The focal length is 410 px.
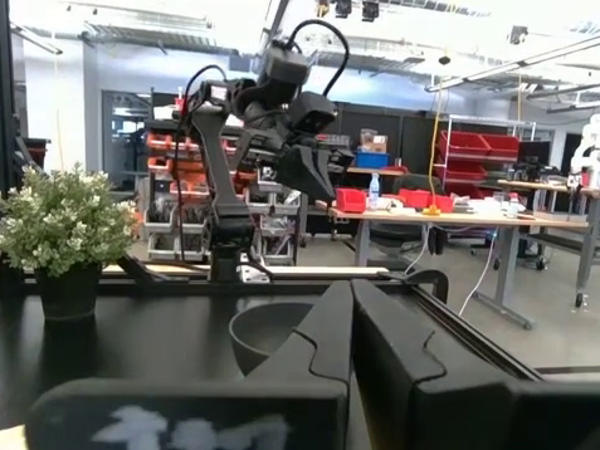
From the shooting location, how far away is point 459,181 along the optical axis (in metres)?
3.58

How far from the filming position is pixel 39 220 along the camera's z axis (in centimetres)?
50.4

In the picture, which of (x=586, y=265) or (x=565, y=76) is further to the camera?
(x=565, y=76)

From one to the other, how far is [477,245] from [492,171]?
3.102ft

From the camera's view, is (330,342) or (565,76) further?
(565,76)

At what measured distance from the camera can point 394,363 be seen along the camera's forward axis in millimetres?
67

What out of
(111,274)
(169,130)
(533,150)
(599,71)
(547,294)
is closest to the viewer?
(111,274)

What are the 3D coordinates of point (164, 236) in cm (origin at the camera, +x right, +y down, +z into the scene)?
(-72.9, 6.5, 221.0)

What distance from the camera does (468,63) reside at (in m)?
4.89

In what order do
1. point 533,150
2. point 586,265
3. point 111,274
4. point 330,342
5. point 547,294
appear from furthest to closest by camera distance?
point 533,150 → point 547,294 → point 586,265 → point 111,274 → point 330,342

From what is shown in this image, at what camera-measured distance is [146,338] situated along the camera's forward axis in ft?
1.77

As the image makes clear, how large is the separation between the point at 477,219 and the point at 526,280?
62.26 inches

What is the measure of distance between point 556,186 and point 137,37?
465.2cm

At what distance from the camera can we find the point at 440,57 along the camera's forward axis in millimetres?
4682

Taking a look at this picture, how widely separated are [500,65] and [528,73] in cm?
44.5

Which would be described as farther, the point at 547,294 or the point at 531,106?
the point at 531,106

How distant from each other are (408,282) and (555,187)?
9.569 feet

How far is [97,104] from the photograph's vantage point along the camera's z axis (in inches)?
189.96

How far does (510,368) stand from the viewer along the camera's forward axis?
19.90 inches

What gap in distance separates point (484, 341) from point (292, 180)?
13.69 inches

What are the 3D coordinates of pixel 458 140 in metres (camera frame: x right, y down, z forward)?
(1.418, -0.758, 3.611)

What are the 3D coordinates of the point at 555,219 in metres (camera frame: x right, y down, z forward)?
(1.680, -0.037, 2.631)

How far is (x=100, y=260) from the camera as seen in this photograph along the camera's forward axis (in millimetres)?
538
